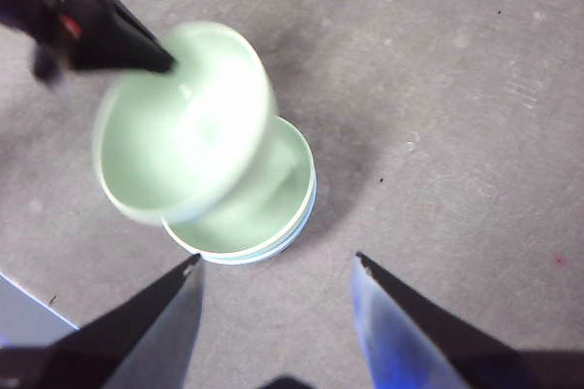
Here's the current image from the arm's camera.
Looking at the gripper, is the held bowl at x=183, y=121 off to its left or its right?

left

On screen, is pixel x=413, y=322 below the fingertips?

yes

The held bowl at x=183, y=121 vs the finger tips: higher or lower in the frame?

higher

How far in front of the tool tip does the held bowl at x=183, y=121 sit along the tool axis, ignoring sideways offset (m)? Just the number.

0.232

